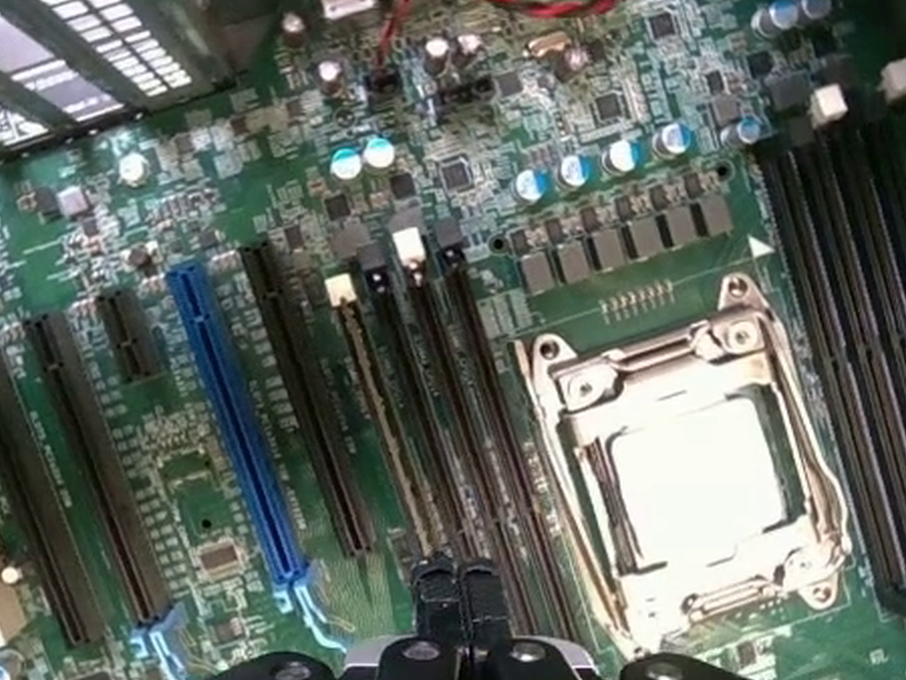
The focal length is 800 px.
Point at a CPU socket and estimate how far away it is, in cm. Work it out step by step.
Pixel: (679, 435)
Endpoints: (654, 338), (734, 608)
Size in pixels = √((734 − 654)² + (608 − 338)²) = 282 px
Real size ≈ 8.1 cm
Distance from the camera = focal length × real size ÷ size in pixels = 800 × 8.1 ÷ 282 = 23.0 cm
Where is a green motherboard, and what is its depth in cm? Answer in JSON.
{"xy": [178, 266], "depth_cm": 21.2}
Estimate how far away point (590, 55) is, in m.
0.22
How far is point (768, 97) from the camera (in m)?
0.22
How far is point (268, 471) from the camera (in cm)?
21.5
